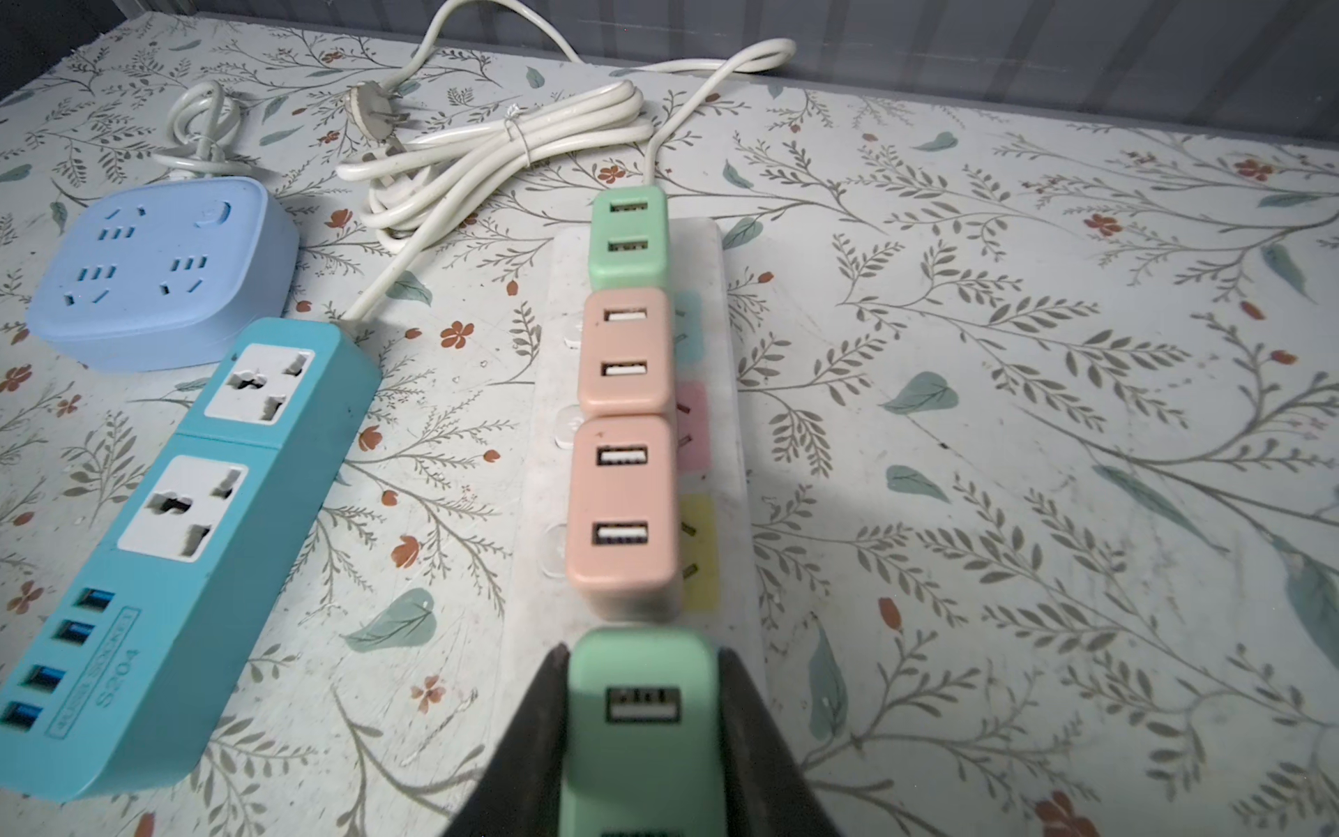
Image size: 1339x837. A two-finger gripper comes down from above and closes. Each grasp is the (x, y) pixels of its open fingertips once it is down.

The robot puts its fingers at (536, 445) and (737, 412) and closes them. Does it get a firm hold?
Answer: Yes

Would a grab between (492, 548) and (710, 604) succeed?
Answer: No

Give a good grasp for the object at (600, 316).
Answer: [[565, 407], [709, 401]]

